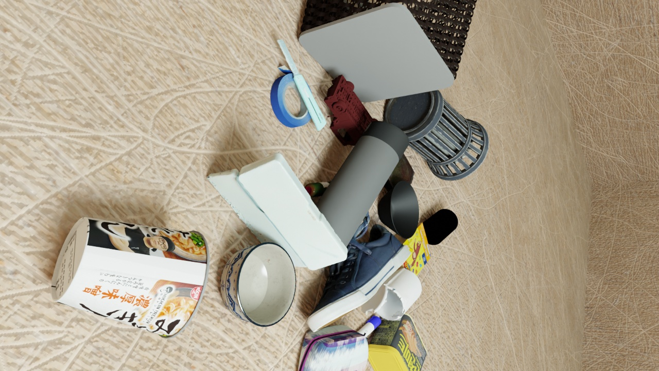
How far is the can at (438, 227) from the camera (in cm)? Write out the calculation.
Opposite edges: (426, 238), (455, 214)
Physical size parallel to the image plane ≈ 9.4 cm
Size in the image = √((455 - 426)² + (238 - 214)²) = 38 px
Focal length ≈ 470 px
Depth = focal length · physical size / size in the image = 470 · 9.4 / 38 = 116.3 cm
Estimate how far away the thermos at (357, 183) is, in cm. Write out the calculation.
Opposite edges: (394, 125), (331, 226)
Physical size parallel to the image plane ≈ 20.8 cm
Size in the image = √((394 - 331)² + (226 - 125)²) = 119 px
Depth = focal length · physical size / size in the image = 470 · 20.8 / 119 = 82.2 cm
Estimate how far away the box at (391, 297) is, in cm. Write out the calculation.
Opposite edges: (376, 315), (416, 275)
Physical size parallel to the image plane ≈ 11.3 cm
Size in the image = √((416 - 376)² + (315 - 275)²) = 57 px
Depth = focal length · physical size / size in the image = 470 · 11.3 / 57 = 93.2 cm
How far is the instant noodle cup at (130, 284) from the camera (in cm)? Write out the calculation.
Opposite edges: (62, 245), (203, 292)
Physical size parallel to the image plane ≈ 15.9 cm
Size in the image = √((203 - 62)² + (292 - 245)²) = 149 px
Depth = focal length · physical size / size in the image = 470 · 15.9 / 149 = 50.2 cm
